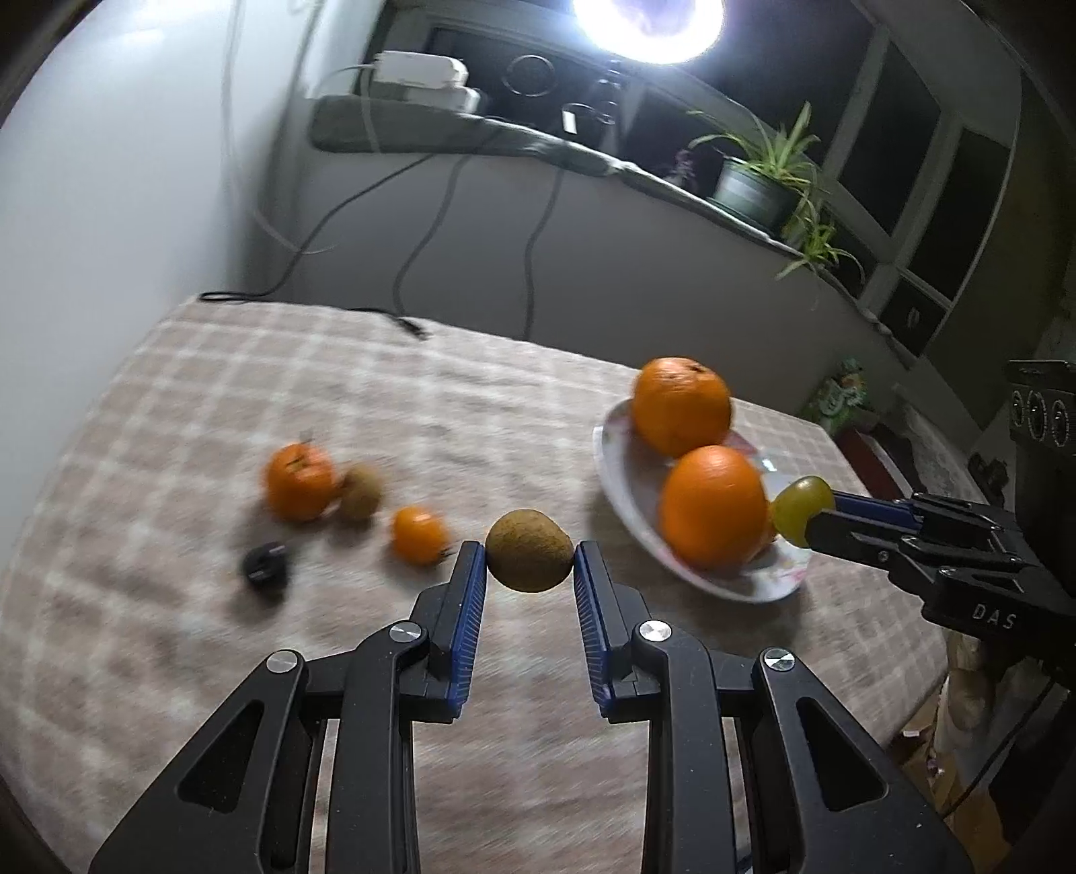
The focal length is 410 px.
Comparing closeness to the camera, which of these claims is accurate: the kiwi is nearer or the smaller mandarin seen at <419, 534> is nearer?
the kiwi is nearer

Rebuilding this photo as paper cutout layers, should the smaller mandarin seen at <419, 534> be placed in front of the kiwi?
no

